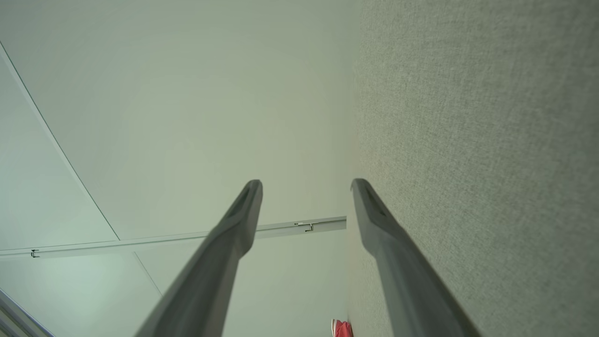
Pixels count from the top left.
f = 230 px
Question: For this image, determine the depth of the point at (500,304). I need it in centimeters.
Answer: 11.8 centimeters

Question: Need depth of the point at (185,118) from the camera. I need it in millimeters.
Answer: 633 millimeters

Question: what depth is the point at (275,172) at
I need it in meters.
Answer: 0.721 meters

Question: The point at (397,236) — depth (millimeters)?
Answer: 75 millimeters

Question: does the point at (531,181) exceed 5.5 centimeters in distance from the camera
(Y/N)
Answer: Y

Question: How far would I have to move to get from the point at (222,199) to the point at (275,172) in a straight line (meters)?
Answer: 0.200 meters

